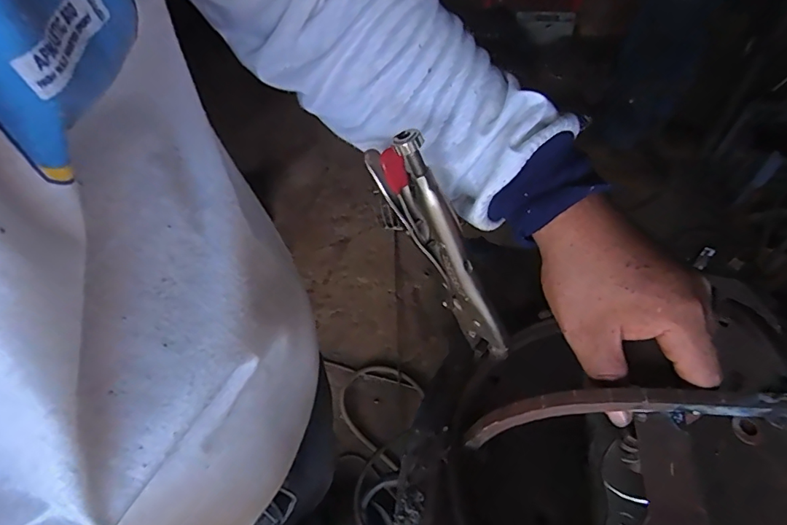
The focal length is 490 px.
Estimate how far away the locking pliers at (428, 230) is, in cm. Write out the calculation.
Edge pixels: (396, 135), (494, 358)
Real size across the line of sight: about 15.2 cm
Size in pixels = sqrt((494 - 396)^2 + (358 - 135)^2) = 244 px
Distance = focal length * real size / size in pixels = 490 * 15.2 / 244 = 30.5 cm
